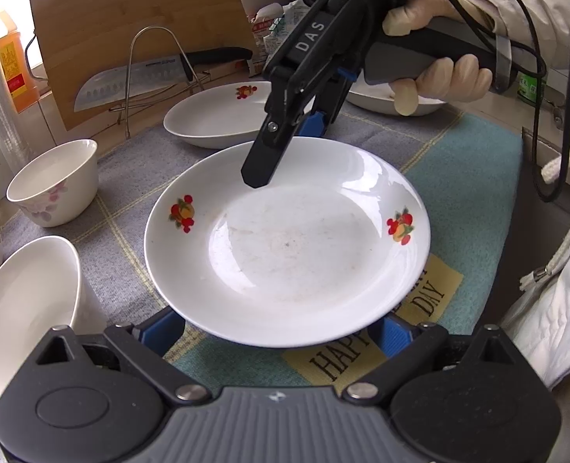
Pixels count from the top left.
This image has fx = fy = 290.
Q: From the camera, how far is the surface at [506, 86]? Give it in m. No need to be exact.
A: 0.14 meters
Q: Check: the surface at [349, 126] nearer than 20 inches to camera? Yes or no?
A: yes
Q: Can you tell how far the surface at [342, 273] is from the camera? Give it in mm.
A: 170 millimeters
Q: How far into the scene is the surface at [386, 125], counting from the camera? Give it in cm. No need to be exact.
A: 33 centimeters
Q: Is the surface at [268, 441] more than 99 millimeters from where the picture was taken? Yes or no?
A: no
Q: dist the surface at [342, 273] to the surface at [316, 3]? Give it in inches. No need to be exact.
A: 6 inches
